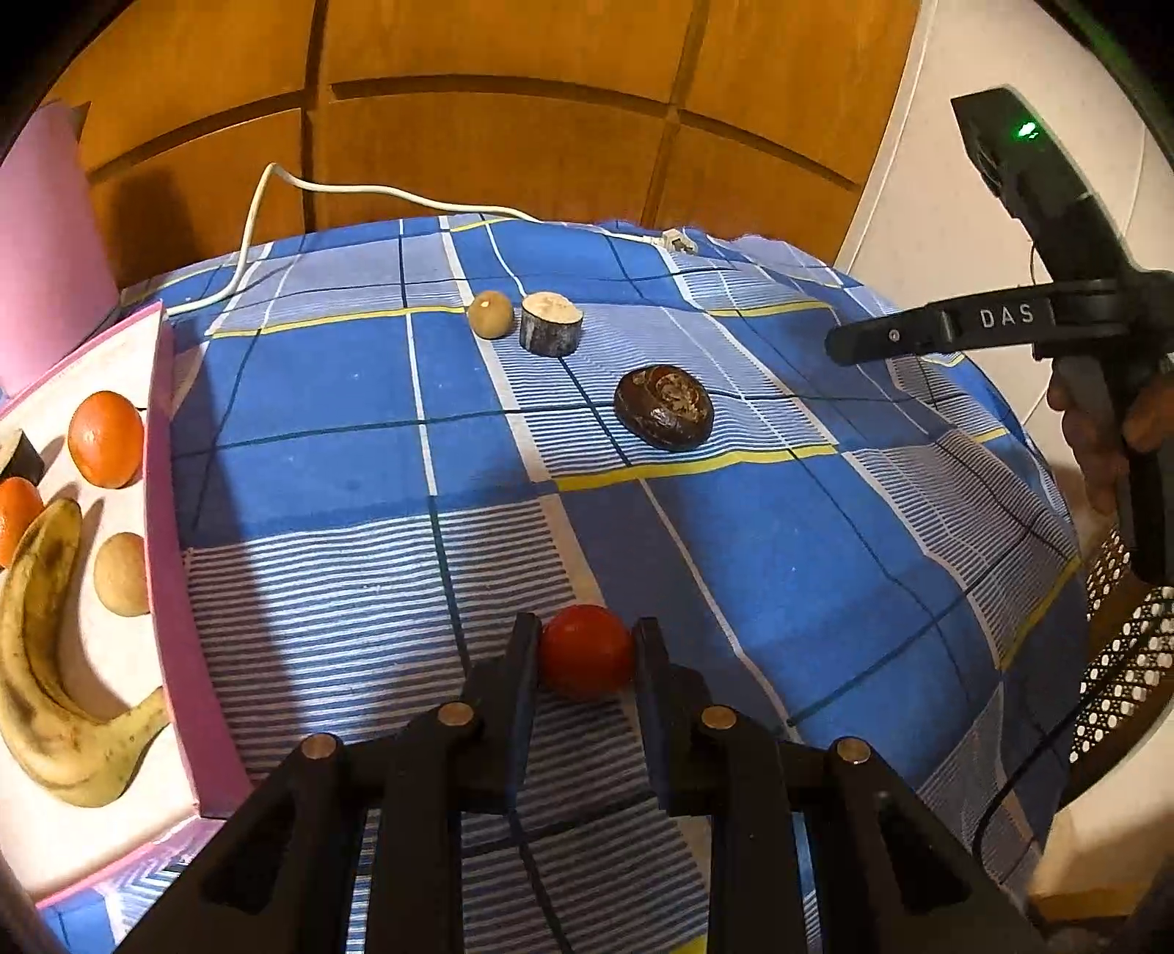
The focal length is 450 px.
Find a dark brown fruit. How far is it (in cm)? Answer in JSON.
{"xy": [665, 408], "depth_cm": 18.2}
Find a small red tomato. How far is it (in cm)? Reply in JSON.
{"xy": [588, 652], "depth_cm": 10.6}
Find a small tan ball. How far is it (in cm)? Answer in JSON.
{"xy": [490, 314], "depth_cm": 22.1}
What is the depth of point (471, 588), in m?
0.131
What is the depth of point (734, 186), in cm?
45.9
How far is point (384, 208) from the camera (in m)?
0.349
